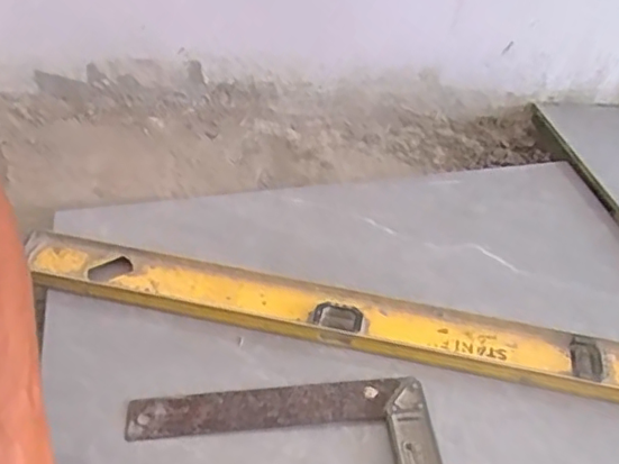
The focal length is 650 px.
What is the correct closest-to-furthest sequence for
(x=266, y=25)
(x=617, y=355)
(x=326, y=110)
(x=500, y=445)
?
(x=500, y=445), (x=617, y=355), (x=266, y=25), (x=326, y=110)

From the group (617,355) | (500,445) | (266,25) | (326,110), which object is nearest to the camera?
(500,445)

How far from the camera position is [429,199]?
0.743 metres

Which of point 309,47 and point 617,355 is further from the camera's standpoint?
point 309,47

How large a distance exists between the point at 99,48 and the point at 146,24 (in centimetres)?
7.0

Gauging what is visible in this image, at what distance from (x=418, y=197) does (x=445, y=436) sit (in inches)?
12.01

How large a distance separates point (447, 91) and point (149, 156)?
400 millimetres

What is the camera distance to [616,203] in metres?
0.751

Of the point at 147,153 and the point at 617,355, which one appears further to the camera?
the point at 147,153

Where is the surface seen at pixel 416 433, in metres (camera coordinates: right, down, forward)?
(0.084, 0.159, 0.514)

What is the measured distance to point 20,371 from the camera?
0.376m

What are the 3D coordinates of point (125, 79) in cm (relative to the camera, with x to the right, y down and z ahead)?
(-23.2, -19.3, 81.4)

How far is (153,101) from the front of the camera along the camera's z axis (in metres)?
0.837

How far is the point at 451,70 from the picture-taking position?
2.875 ft

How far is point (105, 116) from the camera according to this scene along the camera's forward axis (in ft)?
2.698

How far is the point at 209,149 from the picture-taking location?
793 millimetres

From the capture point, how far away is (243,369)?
56.0 centimetres

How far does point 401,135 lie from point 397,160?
0.168 ft

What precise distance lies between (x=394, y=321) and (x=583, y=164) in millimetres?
374

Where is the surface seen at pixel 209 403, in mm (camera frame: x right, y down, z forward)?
(-81, 138, 529)

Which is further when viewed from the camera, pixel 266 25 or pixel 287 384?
pixel 266 25

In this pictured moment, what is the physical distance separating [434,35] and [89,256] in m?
0.510

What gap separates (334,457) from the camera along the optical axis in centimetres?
50.5
